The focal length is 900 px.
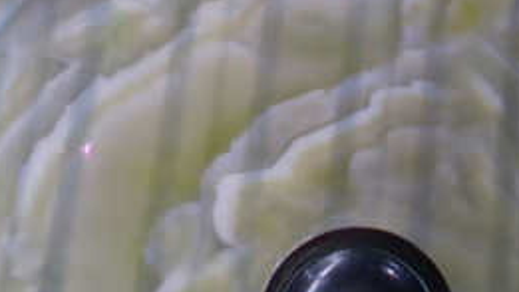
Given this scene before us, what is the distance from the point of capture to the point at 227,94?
420mm

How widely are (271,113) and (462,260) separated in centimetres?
11.2

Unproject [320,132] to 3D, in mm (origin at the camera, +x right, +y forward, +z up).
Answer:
(29, 419, 6)

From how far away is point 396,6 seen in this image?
426mm

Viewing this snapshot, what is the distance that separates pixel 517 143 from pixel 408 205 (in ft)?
0.201

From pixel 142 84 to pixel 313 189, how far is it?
9.2 cm

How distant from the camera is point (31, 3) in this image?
42.2cm

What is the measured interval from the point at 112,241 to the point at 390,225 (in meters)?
0.125

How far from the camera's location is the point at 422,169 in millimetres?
418

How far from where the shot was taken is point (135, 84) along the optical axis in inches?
16.49

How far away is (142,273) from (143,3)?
123 millimetres

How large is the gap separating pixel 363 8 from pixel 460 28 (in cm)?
4.9

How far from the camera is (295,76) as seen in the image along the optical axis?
0.421 m

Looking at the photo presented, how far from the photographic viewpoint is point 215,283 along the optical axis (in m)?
0.410

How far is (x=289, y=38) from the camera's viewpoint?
42.3 centimetres

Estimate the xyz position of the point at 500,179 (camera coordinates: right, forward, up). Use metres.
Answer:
(0.114, 0.418, -0.016)

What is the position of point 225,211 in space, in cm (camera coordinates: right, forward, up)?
(-1.5, 41.4, -3.0)

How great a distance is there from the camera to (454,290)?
0.412 m
